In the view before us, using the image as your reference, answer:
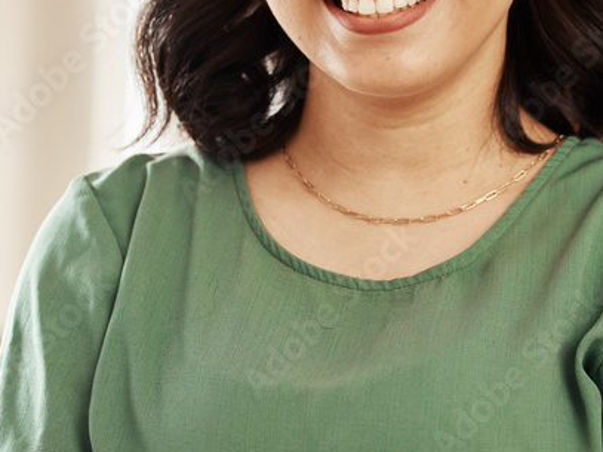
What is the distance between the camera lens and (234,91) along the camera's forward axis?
4.82 ft

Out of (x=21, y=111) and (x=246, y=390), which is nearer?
(x=246, y=390)

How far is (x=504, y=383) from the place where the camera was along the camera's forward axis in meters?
1.25

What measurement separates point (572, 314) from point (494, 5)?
11.0 inches

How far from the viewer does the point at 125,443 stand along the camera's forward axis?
1.29 meters

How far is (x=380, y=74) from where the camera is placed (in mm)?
1262

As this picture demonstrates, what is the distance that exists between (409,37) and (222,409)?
0.35 meters

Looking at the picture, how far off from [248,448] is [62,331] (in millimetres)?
205

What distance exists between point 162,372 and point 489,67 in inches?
16.3

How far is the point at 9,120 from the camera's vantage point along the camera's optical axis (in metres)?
3.67

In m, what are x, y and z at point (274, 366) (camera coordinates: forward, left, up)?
(1.28, 0.02, -0.12)

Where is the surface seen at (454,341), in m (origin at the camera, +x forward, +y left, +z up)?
(1.27, -0.13, -0.10)

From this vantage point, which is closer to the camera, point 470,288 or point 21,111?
point 470,288

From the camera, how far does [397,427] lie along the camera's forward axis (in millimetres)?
1235

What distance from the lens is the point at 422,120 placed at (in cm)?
137

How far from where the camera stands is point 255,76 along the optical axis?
1481mm

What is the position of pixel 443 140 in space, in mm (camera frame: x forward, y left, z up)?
(1377, -133, 80)

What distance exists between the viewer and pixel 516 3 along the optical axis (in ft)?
4.70

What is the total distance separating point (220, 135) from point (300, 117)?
0.09 meters

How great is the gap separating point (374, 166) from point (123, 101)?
2.39 metres

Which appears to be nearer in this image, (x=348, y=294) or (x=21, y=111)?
(x=348, y=294)
